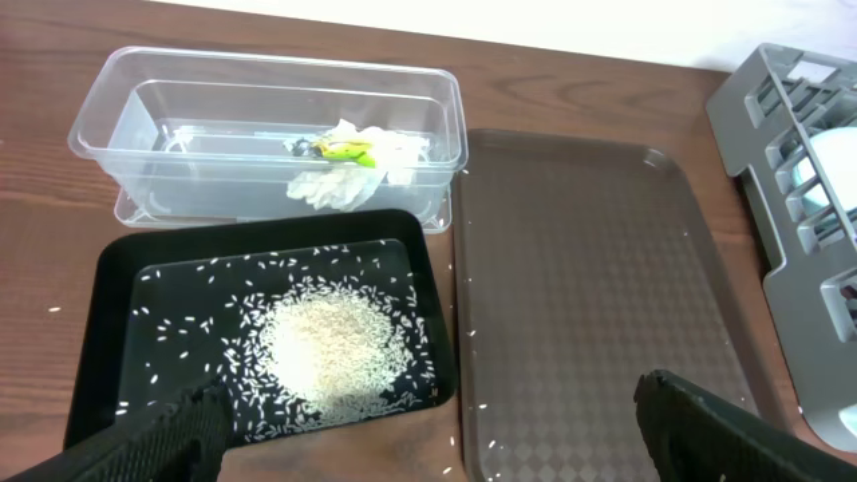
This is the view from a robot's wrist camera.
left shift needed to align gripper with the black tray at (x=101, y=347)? yes
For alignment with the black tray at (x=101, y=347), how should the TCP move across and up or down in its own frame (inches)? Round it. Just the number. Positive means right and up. [-10, -6]
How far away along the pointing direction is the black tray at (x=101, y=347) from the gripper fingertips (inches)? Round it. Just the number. 7
